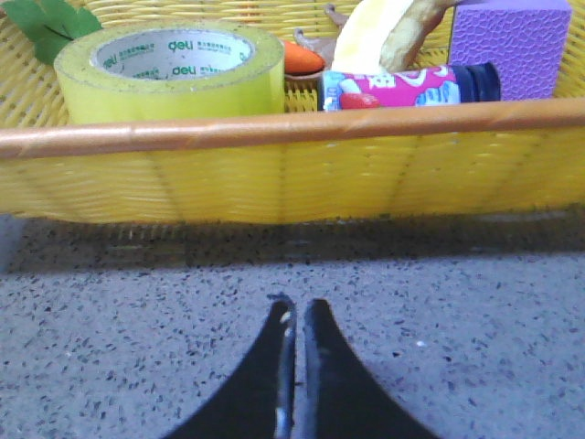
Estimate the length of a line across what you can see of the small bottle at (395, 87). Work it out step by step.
True size ≈ 8.0 cm
Opposite edges: (318, 91), (499, 82)
Apparent size = √((499 - 318)² + (91 - 82)²) = 181 px
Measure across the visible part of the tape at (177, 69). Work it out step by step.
True size ≈ 10.3 cm
Opposite edges: (56, 75), (283, 65)
Apparent size = √((283 - 56)² + (75 - 65)²) = 227 px
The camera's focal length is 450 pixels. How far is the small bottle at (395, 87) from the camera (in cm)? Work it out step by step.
Depth = focal length · true size / apparent size = 450 · 8.0 / 181 = 19.9 cm
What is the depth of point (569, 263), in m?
0.190
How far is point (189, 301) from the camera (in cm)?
17.3
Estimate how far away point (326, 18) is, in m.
0.371
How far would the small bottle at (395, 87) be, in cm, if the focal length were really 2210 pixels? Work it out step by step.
Depth = focal length · true size / apparent size = 2210 · 8.0 / 181 = 97.7 cm
